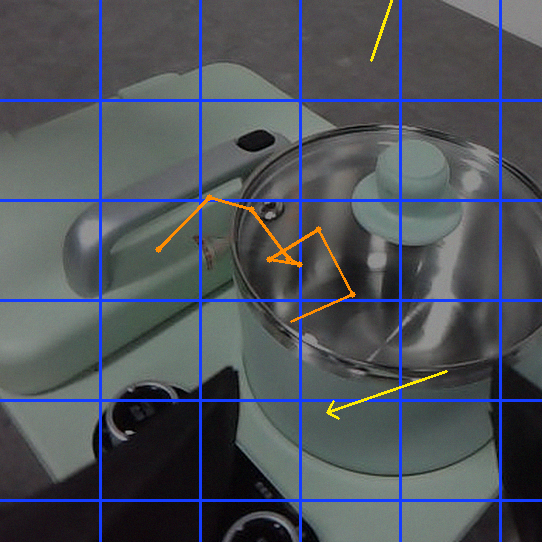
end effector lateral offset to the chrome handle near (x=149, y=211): Left by 11 centimetres
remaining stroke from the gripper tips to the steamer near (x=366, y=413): 12 centimetres
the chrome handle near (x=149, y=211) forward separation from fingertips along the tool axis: 20 centimetres
